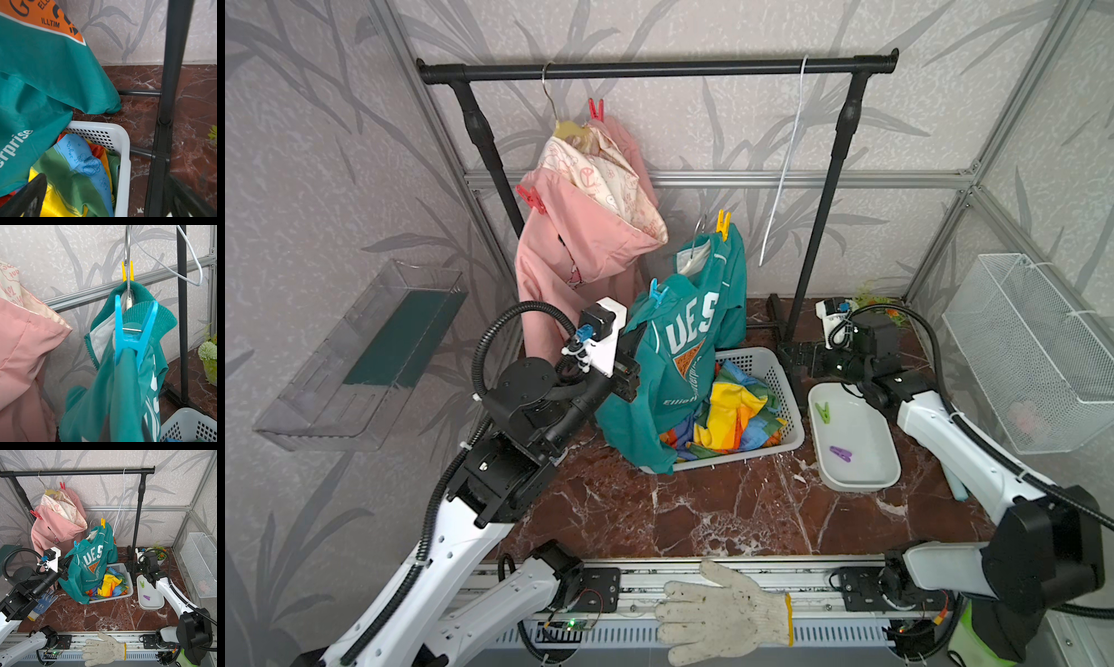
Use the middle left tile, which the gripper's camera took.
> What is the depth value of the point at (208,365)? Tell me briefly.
Maybe 60.5 cm.
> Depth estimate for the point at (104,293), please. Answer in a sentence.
The camera is 60.5 cm from the point at (104,293).
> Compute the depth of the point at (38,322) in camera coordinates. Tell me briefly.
Depth: 25.4 cm.
